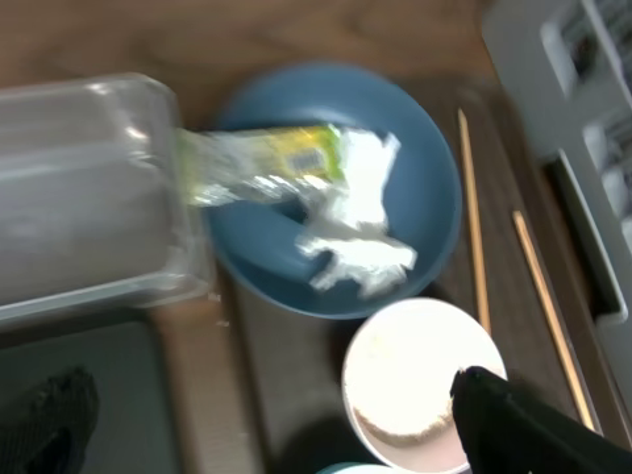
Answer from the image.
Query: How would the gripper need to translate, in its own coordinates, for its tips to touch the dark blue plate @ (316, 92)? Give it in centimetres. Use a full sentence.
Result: Expressed in the hand's own frame, the displacement to the dark blue plate is 3.5cm to the right, 2.4cm up and 30.1cm forward.
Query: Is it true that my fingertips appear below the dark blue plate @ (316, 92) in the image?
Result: Yes.
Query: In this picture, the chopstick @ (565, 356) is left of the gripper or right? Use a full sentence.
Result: For alignment with the chopstick @ (565, 356), the direction of travel is right.
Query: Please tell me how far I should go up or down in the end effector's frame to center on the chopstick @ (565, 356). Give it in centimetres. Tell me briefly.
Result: Move the gripper 17.7cm down.
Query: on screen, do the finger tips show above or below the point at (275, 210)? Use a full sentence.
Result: The finger tips appear below the point at (275, 210) in the photo.
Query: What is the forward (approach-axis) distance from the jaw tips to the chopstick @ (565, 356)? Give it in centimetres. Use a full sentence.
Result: The forward offset of the chopstick @ (565, 356) from the gripper's fingertips along the tool axis is 20.9cm.
